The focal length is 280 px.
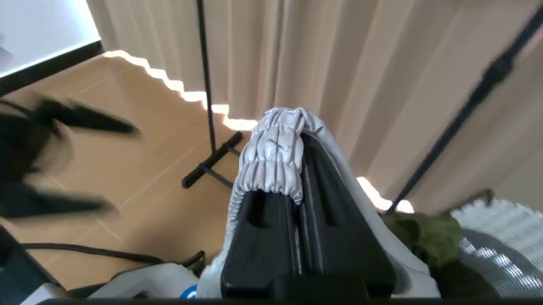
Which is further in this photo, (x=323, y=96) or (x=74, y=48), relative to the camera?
(x=74, y=48)

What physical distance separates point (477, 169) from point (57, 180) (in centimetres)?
152.6

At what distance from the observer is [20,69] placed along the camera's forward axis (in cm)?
153.1

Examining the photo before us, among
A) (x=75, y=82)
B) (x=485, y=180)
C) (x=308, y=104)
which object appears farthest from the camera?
(x=75, y=82)

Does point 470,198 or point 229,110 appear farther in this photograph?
point 229,110

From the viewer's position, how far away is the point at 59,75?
1531 millimetres

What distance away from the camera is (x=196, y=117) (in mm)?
1364

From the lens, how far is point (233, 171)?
119.1cm

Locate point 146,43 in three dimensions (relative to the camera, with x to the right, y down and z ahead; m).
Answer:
(-0.595, -0.534, 1.311)

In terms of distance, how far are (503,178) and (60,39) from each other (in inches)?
85.46

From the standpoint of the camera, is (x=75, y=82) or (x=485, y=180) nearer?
(x=485, y=180)

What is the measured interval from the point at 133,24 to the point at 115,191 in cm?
76.8

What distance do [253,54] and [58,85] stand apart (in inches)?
46.48

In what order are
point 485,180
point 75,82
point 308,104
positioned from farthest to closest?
point 75,82
point 308,104
point 485,180

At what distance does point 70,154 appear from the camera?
1.218 m

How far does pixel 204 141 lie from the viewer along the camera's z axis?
4.196ft

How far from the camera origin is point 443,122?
33.87 inches

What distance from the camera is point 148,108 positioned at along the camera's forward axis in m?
1.393

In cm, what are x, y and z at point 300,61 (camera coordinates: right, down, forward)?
(11.0, -32.7, 96.3)

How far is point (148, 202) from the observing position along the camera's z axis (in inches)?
42.93

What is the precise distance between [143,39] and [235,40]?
56.8 cm

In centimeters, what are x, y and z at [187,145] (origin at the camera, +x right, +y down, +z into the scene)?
(-37.9, -4.0, 126.0)

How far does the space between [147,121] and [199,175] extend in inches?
17.03
